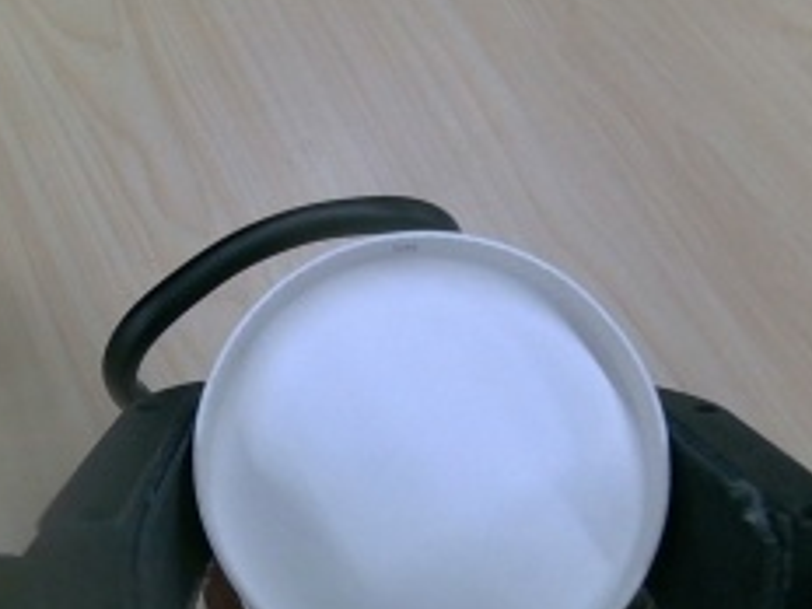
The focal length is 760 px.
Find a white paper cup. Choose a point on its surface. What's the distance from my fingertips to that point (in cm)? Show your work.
Where the fingertips would meet: at (408, 435), depth ≈ 11.2 cm
White paper cup: at (435, 446), depth ≈ 8.3 cm
Ahead = object depth - fingertip depth = 8.3 - 11.2 = -2.9 cm
Right of the fingertips ≈ 0.1 cm
Down from the fingertips ≈ 0.0 cm
Distance = sqrt(ahead^2 + right^2 + down^2) = sqrt((-2.9)^2 + 0.1^2 + 0.0^2) = 2.9 cm
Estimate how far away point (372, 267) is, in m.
0.087
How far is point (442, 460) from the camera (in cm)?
8.3
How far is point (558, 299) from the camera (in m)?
0.086
